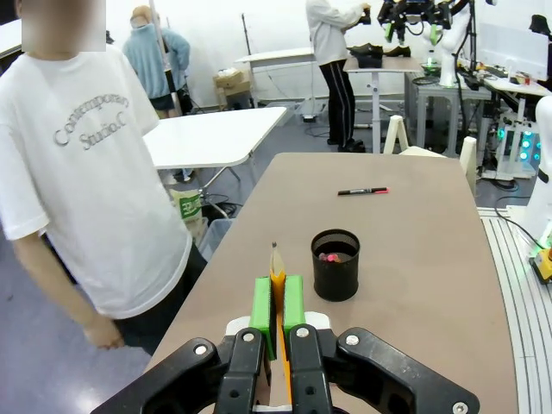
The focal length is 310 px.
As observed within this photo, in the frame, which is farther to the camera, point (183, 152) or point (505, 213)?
point (183, 152)

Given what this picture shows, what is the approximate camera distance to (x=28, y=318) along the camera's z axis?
1769 millimetres

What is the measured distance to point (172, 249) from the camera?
717mm

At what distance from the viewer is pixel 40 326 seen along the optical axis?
5.610 ft

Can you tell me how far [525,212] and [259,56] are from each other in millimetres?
3523

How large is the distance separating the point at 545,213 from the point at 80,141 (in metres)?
1.089

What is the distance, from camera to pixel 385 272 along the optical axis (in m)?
0.570

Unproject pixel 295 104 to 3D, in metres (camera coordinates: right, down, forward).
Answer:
(0.224, -1.503, 4.104)

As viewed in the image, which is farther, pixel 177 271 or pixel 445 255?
pixel 177 271

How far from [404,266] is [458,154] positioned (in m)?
2.211

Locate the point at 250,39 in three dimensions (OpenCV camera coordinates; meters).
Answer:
(-0.389, -2.395, 3.805)

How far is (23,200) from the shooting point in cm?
37.7

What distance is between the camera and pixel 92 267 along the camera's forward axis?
538 millimetres

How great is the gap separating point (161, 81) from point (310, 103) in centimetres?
201.0

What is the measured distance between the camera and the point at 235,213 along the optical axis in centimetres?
237.3

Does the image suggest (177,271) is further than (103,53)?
Yes

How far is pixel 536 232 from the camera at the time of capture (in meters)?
0.670

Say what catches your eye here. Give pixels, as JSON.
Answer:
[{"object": "pencil", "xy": [277, 278]}]
